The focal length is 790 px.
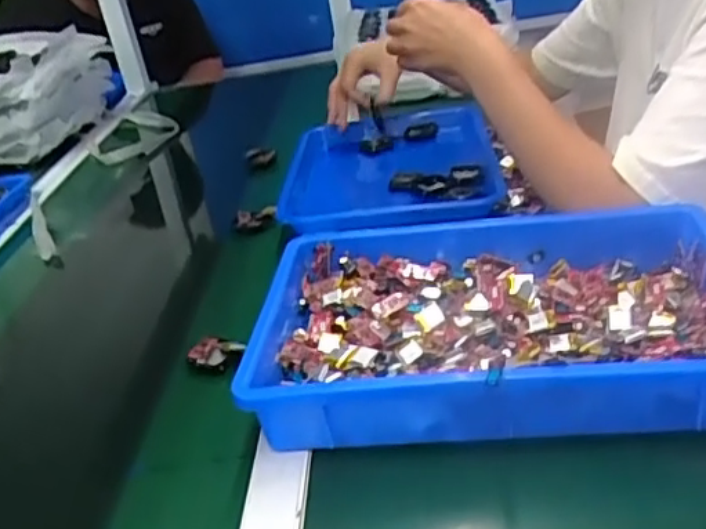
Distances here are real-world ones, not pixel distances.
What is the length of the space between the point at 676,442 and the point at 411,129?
0.639 m

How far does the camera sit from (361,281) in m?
0.689

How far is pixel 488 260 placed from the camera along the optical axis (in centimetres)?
66.0

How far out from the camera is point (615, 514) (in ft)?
1.554

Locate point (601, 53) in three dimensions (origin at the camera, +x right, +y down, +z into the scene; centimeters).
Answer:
(32.6, -27.7, 102.4)

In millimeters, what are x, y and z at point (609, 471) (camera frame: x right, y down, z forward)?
(170, 137, 509)

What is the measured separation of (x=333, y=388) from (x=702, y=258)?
13.16 inches

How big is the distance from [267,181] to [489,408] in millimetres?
675

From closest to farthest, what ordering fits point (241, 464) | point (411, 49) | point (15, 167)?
1. point (241, 464)
2. point (411, 49)
3. point (15, 167)

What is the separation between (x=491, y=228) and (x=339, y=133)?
420 mm

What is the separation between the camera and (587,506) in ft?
1.583

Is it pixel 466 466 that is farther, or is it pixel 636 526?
pixel 466 466

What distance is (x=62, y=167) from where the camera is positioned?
1.222m

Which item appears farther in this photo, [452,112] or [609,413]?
[452,112]

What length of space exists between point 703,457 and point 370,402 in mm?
221

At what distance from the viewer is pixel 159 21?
1821 mm

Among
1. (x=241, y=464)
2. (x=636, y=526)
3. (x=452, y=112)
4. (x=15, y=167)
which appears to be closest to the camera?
(x=636, y=526)

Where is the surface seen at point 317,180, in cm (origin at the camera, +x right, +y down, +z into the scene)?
(-4.8, -11.3, 106.4)

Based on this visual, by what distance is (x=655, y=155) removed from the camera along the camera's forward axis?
2.227 ft

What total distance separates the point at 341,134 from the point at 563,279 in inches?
20.15

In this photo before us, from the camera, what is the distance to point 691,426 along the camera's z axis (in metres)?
0.515

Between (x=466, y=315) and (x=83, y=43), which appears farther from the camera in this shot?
(x=83, y=43)

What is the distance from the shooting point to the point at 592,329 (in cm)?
59.8
